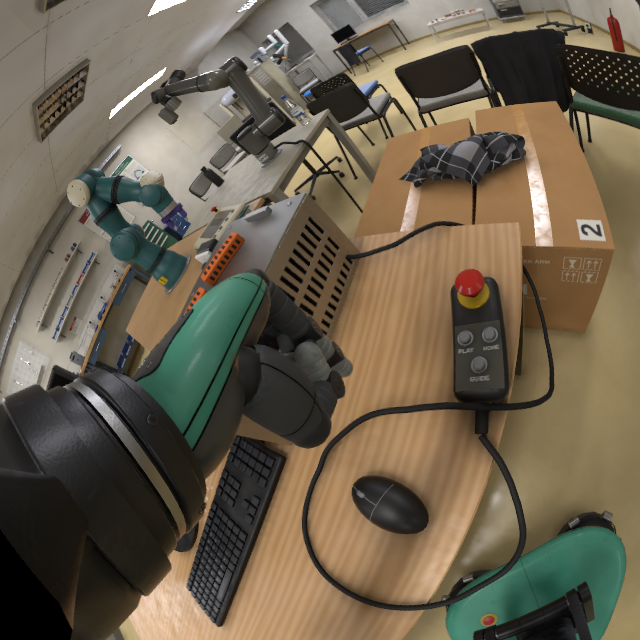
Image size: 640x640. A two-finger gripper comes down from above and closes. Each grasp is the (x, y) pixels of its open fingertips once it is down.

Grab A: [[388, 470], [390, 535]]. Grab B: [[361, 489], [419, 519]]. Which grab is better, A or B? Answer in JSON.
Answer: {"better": "A", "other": "too_narrow"}

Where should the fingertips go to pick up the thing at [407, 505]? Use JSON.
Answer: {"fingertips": [[372, 529], [408, 478]]}

